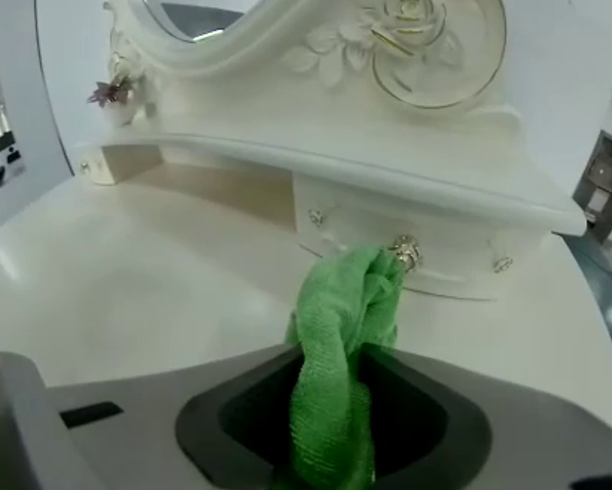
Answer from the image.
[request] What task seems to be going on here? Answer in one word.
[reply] Cleaning
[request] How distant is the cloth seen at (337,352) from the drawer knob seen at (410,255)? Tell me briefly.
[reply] Somewhere around 0.068 m.
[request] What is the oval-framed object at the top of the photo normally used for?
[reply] It is a mirror, used for looking at your reflection.
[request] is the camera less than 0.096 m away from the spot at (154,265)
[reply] Nope
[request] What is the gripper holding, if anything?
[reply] A green cloth
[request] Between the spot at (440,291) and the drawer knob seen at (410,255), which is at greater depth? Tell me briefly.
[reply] the spot at (440,291)
